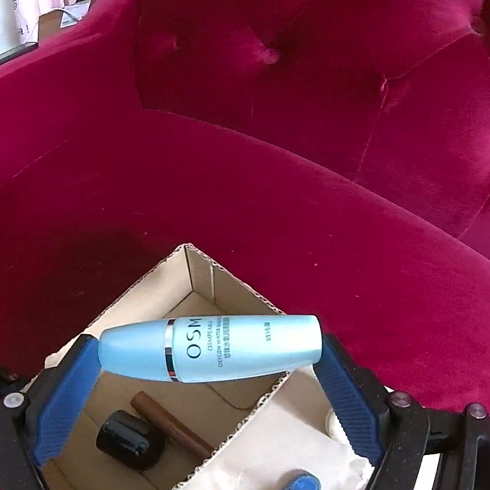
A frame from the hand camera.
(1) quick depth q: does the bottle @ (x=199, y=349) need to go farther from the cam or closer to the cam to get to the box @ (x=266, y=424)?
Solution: farther
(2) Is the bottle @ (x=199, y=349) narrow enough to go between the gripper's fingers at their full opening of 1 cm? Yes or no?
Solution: no
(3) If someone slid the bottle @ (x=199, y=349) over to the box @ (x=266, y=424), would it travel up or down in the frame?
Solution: down
